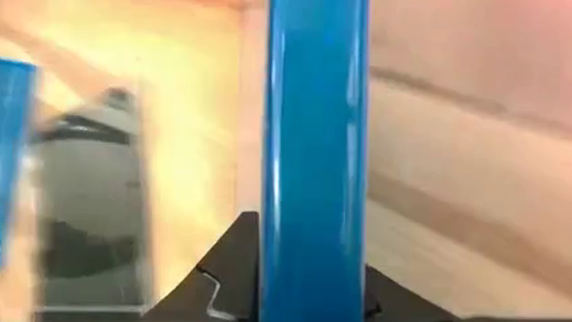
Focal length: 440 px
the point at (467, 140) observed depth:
17 centimeters
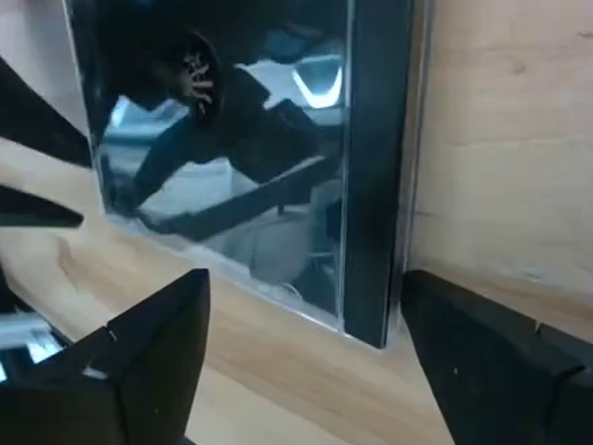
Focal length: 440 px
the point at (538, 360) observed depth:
6 centimeters
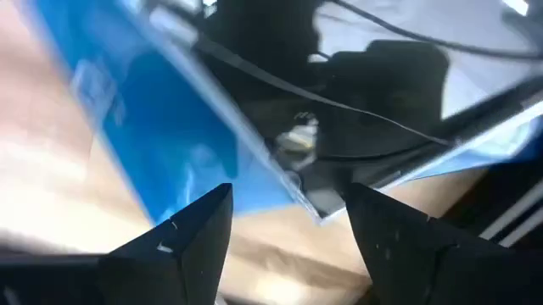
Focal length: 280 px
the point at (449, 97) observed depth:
12 centimeters
